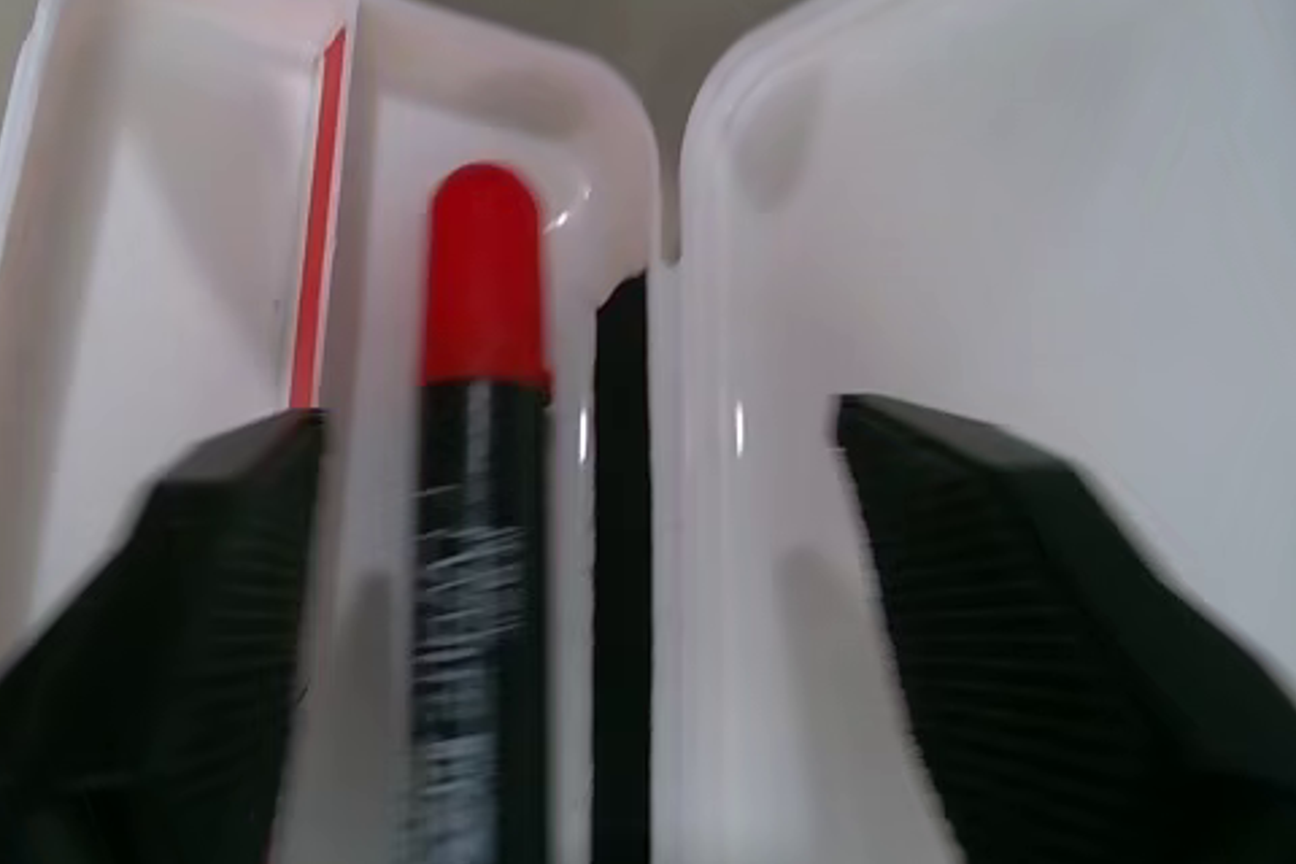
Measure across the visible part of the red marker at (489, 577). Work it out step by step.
Real size ≈ 1.7 cm
Edge pixels: (417, 577), (544, 577)
Size in the image = 544 - 417 = 127 px
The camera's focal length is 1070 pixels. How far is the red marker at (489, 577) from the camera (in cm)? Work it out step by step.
Distance = focal length · real size / size in the image = 1070 · 1.7 / 127 = 14.3 cm
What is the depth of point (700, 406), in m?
0.162
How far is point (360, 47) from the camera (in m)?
0.158
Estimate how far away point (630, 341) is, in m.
0.166
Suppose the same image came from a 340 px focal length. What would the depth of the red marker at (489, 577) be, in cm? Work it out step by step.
Distance = focal length · real size / size in the image = 340 · 1.7 / 127 = 4.6 cm
